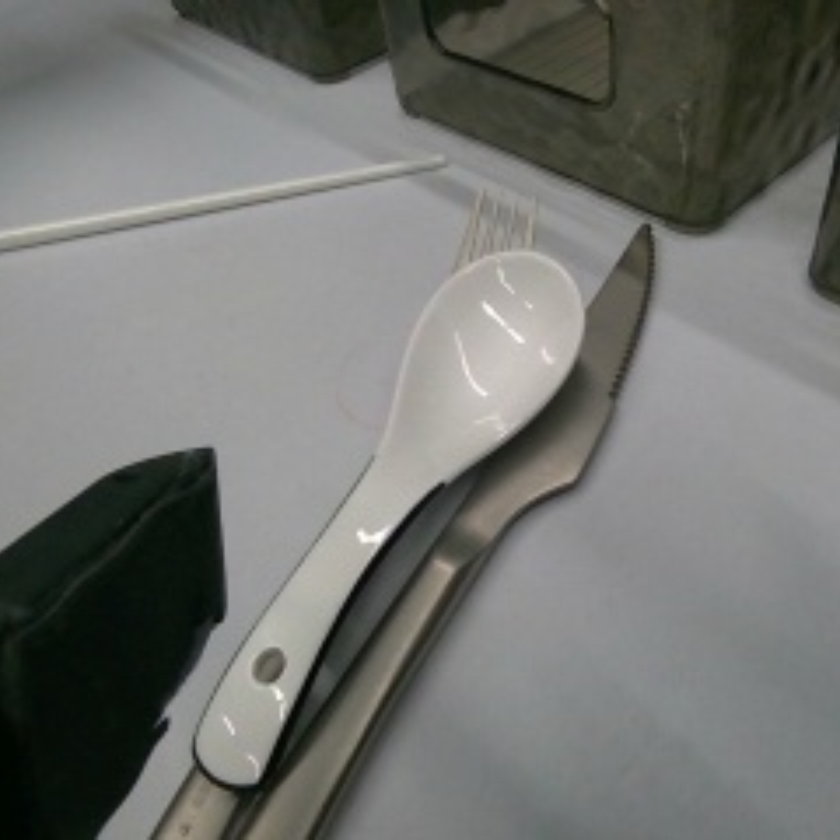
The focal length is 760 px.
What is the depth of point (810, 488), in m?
0.165
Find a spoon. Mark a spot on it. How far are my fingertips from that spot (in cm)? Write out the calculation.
Where the fingertips would meet: pixel (552, 464), depth ≈ 11.2 cm
Spoon: pixel (495, 341), depth ≈ 18.5 cm
Ahead = object depth - fingertip depth = 18.5 - 11.2 = 7.3 cm
Right of the fingertips ≈ -0.8 cm
Down from the fingertips ≈ -2.6 cm
Straight-line distance = √(ahead² + right² + down²) = √(7.3² + (-0.8)² + (-2.6)²) = 7.8 cm
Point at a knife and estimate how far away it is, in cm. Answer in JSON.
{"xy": [537, 467], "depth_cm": 17.7}
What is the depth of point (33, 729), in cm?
5.5
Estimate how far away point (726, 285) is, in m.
0.212
